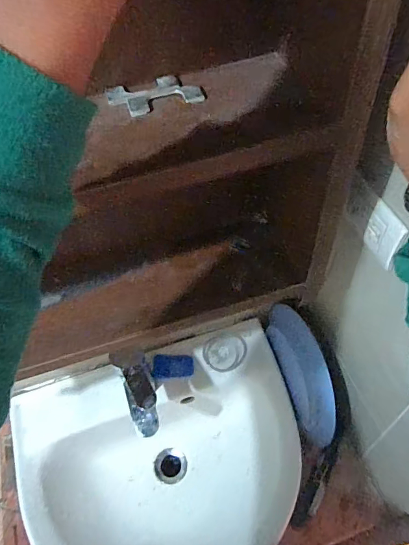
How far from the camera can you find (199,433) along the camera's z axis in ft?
2.52

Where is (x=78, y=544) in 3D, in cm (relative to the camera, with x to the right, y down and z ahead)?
(-18.8, 40.6, 62.0)

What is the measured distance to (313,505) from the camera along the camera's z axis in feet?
2.13

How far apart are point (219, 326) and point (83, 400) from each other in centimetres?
28.1

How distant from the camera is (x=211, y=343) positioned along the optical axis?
77.1 centimetres

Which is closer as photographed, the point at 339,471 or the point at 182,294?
the point at 182,294

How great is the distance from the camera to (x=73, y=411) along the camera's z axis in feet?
2.41

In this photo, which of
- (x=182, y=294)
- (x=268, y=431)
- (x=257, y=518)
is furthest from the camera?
(x=268, y=431)

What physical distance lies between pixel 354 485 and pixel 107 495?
41.2cm

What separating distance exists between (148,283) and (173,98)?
21.9 cm

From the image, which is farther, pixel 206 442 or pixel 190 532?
pixel 206 442

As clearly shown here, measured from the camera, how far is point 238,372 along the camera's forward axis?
750mm

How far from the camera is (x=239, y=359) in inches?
29.49

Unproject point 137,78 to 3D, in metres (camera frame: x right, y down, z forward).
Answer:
(-0.060, -0.174, 0.372)

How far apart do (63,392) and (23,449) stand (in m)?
0.11

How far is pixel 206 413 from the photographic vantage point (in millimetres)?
778

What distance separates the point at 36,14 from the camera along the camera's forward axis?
0.14m

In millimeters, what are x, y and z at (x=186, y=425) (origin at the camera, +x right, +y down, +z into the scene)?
(-33, 287, 777)

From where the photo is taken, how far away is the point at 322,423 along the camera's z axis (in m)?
0.64

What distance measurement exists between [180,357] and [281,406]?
0.643 feet

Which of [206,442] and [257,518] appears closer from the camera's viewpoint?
[257,518]

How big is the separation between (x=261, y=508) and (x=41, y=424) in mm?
383

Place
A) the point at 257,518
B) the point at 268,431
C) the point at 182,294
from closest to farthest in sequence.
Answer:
1. the point at 182,294
2. the point at 257,518
3. the point at 268,431
